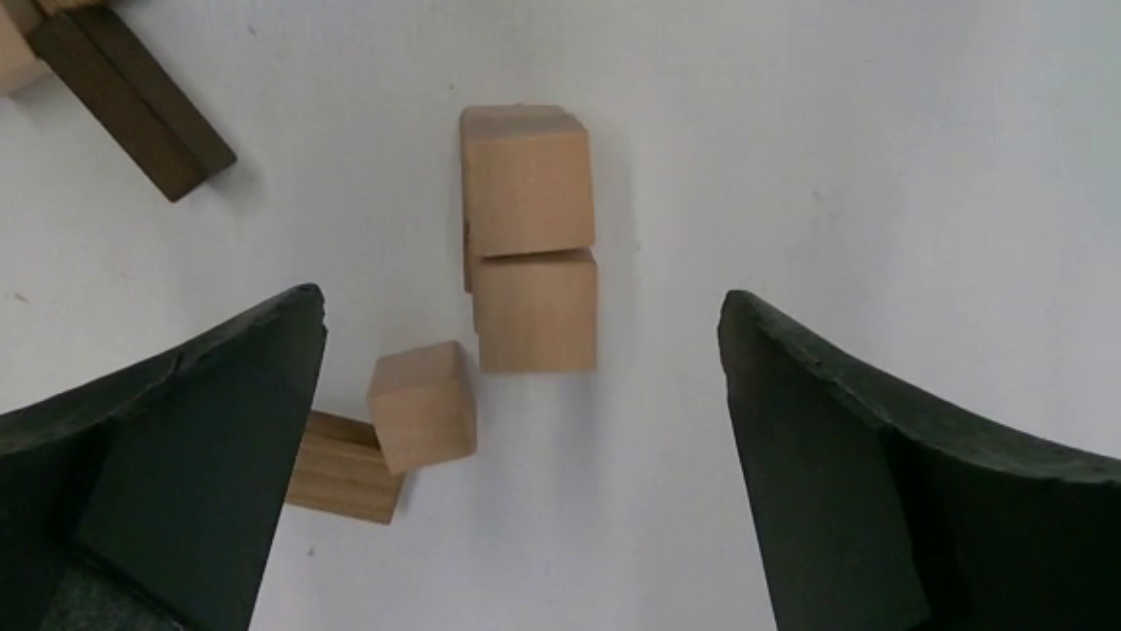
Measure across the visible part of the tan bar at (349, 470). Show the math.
Real span: about 3.3 cm
Edge pixels: (337, 515), (363, 423)
Span in pixels = sqrt((363 - 337)^2 + (515 - 423)^2) = 96 px
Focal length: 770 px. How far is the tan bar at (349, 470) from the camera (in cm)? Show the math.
Distance from the camera = focal length * real span / span in pixels = 770 * 3.3 / 96 = 26.5 cm
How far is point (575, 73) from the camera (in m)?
0.253
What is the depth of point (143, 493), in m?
0.085
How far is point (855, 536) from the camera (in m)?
0.084
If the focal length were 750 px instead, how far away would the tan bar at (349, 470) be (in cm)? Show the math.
Distance from the camera = focal length * real span / span in pixels = 750 * 3.3 / 96 = 25.8 cm
